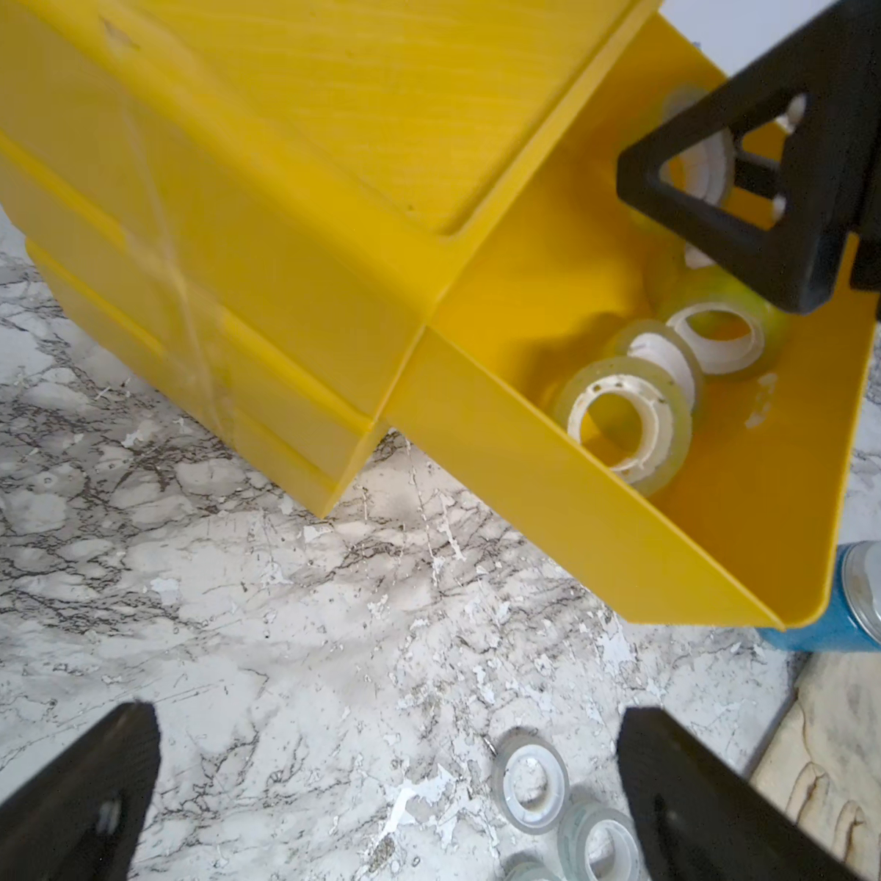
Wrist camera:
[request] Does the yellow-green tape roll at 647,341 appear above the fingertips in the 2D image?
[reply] yes
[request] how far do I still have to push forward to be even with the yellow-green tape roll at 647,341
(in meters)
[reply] 0.137
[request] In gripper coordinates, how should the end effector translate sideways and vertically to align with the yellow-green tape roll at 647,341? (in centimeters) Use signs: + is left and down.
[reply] [-10.7, -3.4]
